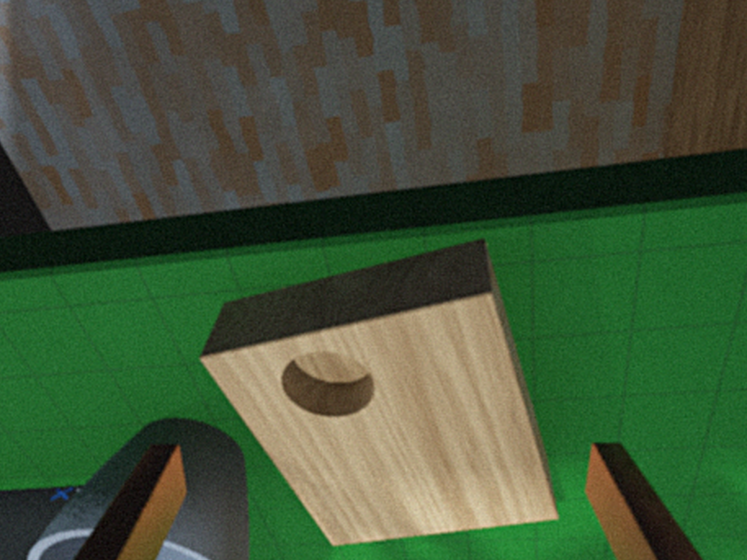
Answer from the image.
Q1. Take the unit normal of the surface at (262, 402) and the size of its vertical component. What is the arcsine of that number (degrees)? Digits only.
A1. 90

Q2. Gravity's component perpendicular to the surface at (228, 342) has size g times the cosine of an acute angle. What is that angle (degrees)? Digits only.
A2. 90

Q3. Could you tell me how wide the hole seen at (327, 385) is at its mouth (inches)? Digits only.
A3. 1

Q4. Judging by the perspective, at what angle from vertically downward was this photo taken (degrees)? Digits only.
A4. 37

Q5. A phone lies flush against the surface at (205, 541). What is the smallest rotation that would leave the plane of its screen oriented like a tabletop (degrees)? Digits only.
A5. 83

